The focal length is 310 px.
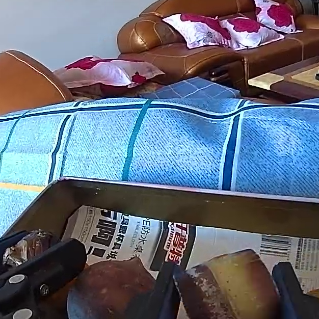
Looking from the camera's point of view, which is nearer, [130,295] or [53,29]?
[130,295]

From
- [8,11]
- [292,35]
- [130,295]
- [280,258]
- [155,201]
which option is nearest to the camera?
[130,295]

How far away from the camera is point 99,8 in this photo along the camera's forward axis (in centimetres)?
227.0

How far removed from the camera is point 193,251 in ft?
0.611

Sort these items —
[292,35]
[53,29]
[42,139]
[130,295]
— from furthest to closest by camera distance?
[292,35] > [53,29] > [42,139] > [130,295]

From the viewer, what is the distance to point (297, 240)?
164 mm

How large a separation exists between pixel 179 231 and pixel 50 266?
0.304 ft

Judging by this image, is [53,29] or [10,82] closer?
[10,82]

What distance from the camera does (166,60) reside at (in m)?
1.894

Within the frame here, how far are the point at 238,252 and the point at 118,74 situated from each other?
4.416ft

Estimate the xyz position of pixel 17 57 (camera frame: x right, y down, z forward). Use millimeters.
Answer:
(-603, -424, 1156)

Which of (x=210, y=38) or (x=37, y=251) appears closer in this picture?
(x=37, y=251)

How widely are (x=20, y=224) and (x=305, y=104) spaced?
0.216 metres

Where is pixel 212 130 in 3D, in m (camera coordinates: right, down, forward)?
(0.038, -0.021, 0.223)

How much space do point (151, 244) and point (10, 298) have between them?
115 mm

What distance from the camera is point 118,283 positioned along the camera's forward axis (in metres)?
0.129

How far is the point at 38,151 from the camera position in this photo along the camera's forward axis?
0.924 feet

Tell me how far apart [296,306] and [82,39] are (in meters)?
2.523

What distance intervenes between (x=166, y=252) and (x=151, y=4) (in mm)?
2696

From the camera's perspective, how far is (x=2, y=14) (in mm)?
1886

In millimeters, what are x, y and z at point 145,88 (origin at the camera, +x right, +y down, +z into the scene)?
(-73, -338, 1464)

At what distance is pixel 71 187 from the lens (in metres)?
0.217

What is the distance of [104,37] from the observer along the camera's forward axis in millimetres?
2387
